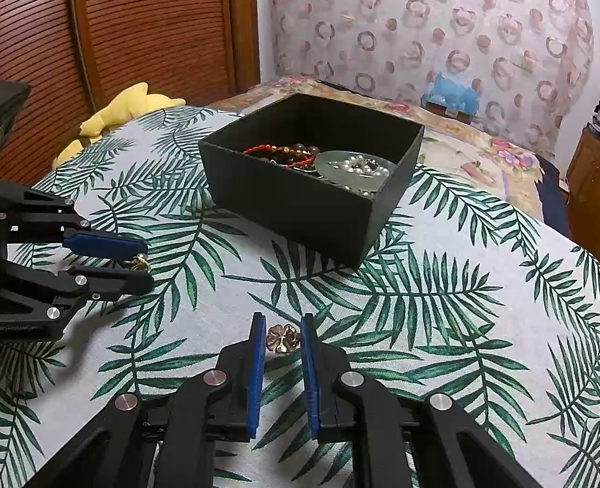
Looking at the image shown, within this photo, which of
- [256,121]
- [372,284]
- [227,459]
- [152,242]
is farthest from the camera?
[256,121]

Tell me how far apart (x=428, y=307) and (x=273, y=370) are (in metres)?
0.097

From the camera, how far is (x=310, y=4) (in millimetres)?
1552

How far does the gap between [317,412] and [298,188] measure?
0.119m

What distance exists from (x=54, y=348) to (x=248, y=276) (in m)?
0.146

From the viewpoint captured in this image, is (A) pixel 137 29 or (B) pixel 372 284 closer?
(B) pixel 372 284

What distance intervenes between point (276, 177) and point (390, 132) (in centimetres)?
12.4

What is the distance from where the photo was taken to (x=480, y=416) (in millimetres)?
111

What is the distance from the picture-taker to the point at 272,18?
1741 mm

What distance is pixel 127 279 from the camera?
0.484 feet

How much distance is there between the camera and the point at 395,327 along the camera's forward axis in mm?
151

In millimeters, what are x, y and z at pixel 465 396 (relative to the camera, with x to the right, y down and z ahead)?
(90, 80, 120)

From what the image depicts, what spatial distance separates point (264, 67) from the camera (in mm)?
2079

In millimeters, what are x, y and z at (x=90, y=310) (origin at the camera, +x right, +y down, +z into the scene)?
(-140, 44, 152)

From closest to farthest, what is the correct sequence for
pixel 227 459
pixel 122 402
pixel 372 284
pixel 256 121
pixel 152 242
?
pixel 122 402
pixel 227 459
pixel 372 284
pixel 152 242
pixel 256 121

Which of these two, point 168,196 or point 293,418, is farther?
point 168,196

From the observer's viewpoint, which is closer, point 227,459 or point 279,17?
point 227,459

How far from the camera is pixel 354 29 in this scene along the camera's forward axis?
1.564 meters

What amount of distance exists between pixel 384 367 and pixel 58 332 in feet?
0.543

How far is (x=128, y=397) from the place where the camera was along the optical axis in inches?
2.42

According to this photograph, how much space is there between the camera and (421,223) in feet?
0.686

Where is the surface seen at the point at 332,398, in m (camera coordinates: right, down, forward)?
(0.010, 0.044, 0.074)

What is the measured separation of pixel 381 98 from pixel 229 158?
2.030m
